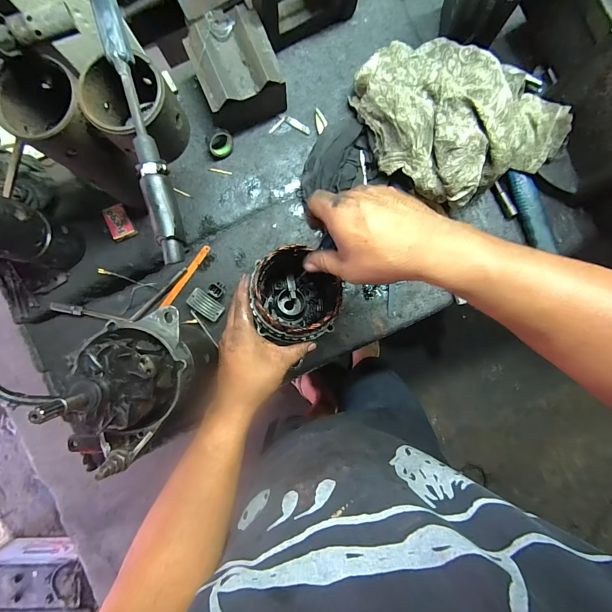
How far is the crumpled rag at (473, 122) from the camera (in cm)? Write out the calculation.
Edge pixels: (351, 107), (570, 107)
Physical size ≈ 31.9 cm
Size in the image = 570 - 351 = 219 px
Focal length ≈ 320 px
Distance from the camera = focal length × physical size / size in the image = 320 × 31.9 / 219 = 46.6 cm
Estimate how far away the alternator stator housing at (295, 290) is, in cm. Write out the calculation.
Edge pixels: (295, 245), (295, 344)
Physical size ≈ 14.6 cm
Size in the image = 344 - 245 = 99 px
Distance from the camera = focal length × physical size / size in the image = 320 × 14.6 / 99 = 47.2 cm
